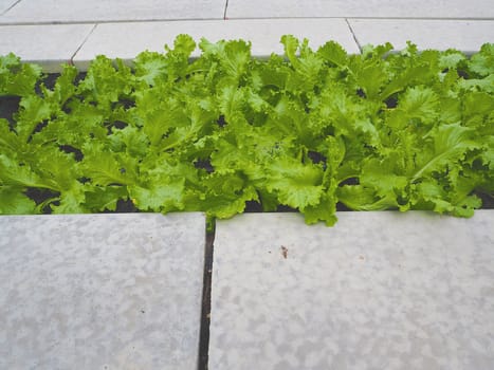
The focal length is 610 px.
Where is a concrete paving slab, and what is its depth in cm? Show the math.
Location: (213, 32)
Edges: (84, 44), (348, 30)
Size in the image = √((348 − 84)² + (44 − 30)²) = 264 px
Physical size ≈ 58.0 cm
Depth = focal length × physical size / size in the image = 610 × 58.0 / 264 = 134.0 cm
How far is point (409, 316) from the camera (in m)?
0.82
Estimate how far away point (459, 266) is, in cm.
86.3
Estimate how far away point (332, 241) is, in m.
0.89
